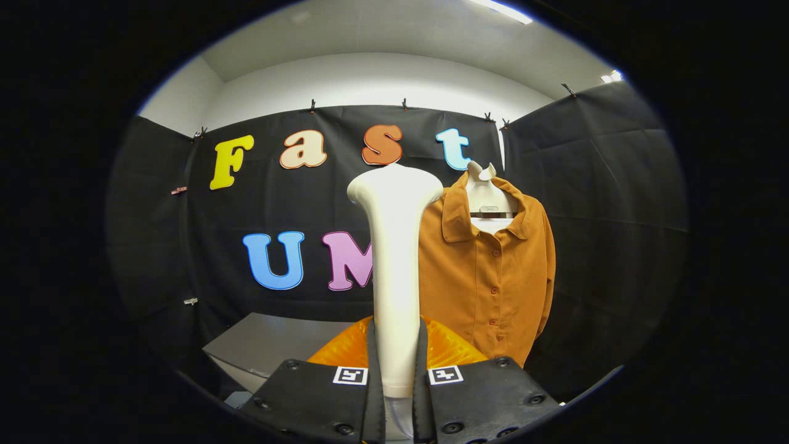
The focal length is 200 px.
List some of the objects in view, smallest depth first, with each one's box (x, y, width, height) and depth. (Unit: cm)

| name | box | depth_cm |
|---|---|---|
| brown button-up shirt | [419, 171, 136, 196] | 40.1 |
| blue letter U | [242, 231, 63, 59] | 74.2 |
| black curtain | [186, 105, 315, 232] | 76.3 |
| pink letter M | [322, 231, 50, 60] | 86.2 |
| orange letter s | [362, 125, 41, 40] | 89.1 |

